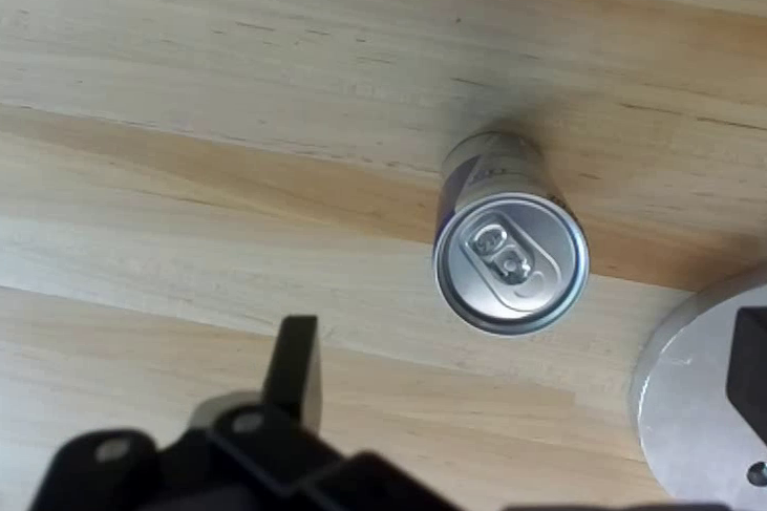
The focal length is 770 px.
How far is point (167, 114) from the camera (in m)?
0.401
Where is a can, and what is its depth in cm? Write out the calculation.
Pixel: (511, 247)
Opposite edges: (435, 271), (564, 201)
Size in pixels = sqrt((564 - 435)^2 + (271 - 201)^2) = 147 px
Real size: about 5.2 cm
Distance = focal length * real size / size in pixels = 770 * 5.2 / 147 = 27.2 cm
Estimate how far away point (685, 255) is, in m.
0.395
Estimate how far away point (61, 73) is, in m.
0.400
